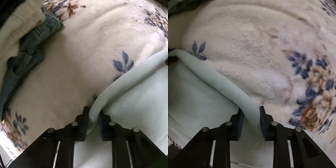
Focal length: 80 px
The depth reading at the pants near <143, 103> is 84 millimetres.
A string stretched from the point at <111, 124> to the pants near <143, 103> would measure 60 millimetres.
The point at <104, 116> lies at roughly 86 millimetres from the camera.
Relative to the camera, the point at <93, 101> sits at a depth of 96 millimetres.
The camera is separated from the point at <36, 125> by 100 millimetres.
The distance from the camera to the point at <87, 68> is 96 millimetres.
